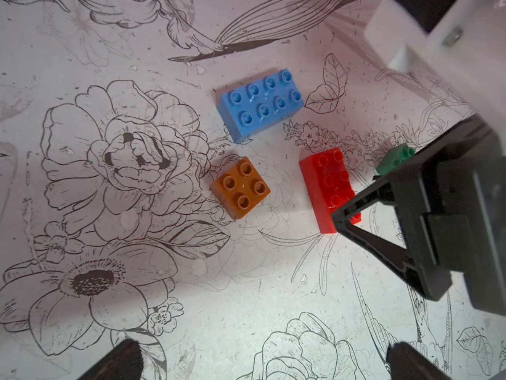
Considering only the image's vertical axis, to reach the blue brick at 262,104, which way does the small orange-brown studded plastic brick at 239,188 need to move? up
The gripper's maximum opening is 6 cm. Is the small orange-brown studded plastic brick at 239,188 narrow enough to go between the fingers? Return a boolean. true
